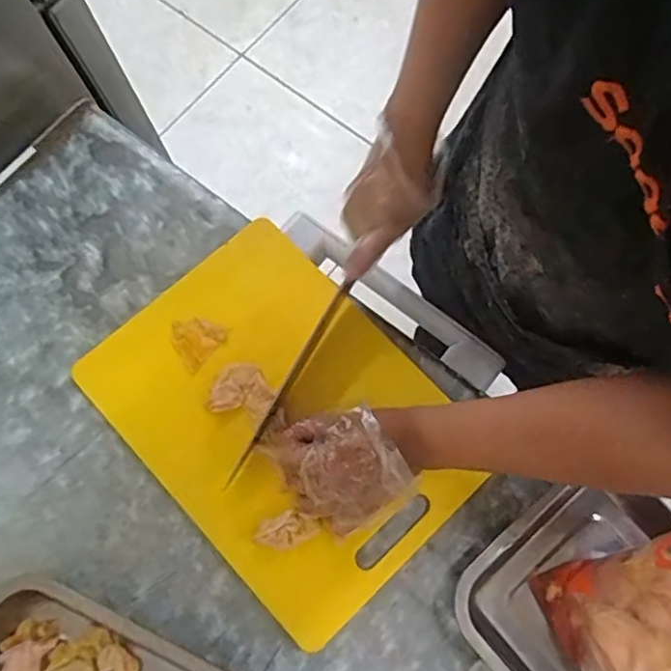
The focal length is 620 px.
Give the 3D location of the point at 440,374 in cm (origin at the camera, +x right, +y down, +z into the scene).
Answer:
(10.6, 3.9, 60.5)

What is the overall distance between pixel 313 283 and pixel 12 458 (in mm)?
326

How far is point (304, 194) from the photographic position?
1.65 metres

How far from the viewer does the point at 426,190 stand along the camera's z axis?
1.724 ft

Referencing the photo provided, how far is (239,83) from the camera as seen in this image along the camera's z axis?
1.75 m

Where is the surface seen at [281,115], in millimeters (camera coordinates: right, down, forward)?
(-144, -603, 1723)

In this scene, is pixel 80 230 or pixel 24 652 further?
pixel 80 230

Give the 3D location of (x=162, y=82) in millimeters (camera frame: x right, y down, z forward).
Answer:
(-471, -696, 1758)

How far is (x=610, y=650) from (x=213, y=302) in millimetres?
462

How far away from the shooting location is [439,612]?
53.5 centimetres

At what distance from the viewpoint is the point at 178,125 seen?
1716 millimetres

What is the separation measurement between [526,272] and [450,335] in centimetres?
19.3

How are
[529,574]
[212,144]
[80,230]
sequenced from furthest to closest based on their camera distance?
[212,144] > [80,230] > [529,574]

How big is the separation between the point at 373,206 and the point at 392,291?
0.14 meters

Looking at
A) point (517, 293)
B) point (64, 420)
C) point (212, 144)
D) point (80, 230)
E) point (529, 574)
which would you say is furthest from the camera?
point (212, 144)

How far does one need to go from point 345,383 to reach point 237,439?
112 millimetres

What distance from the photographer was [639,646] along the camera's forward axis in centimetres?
46.5

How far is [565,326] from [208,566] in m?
0.37

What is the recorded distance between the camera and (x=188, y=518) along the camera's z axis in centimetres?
56.9

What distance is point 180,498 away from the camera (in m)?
0.55

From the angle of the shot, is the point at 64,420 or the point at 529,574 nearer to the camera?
the point at 529,574

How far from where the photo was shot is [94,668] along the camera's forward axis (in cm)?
52.3

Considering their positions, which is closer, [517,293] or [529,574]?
[517,293]
